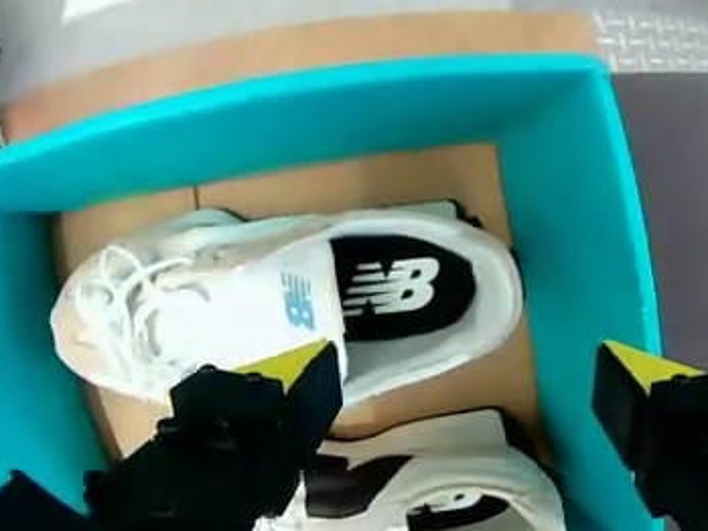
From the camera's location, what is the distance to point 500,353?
0.286 metres

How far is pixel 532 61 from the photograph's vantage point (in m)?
0.143

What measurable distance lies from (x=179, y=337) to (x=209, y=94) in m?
0.122

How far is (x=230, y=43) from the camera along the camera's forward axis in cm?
27.3

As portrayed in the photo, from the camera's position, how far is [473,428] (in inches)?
10.50

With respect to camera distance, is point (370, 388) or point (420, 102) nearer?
point (420, 102)

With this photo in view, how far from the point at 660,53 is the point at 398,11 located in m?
0.929

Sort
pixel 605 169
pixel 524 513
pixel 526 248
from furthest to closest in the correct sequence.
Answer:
pixel 526 248 > pixel 524 513 > pixel 605 169

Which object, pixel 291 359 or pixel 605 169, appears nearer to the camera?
pixel 291 359

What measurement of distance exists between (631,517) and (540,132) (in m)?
0.233

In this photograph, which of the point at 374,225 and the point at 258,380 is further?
the point at 374,225

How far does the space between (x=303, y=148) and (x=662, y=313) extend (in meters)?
0.314

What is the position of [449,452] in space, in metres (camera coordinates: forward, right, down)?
(0.239, 0.050, 0.116)

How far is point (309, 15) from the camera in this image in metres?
1.023

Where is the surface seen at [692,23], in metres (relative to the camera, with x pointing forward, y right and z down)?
(1.035, 1.242, -0.898)

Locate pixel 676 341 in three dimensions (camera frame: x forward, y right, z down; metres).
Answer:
(0.296, 0.275, 0.081)

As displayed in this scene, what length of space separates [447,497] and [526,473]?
62 millimetres

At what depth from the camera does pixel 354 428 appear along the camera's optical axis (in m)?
0.289

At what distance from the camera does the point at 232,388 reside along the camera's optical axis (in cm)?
9.0

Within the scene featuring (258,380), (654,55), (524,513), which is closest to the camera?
(258,380)

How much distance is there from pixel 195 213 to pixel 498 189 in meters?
0.206

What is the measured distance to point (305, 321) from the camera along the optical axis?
0.182 metres

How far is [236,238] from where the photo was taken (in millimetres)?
244
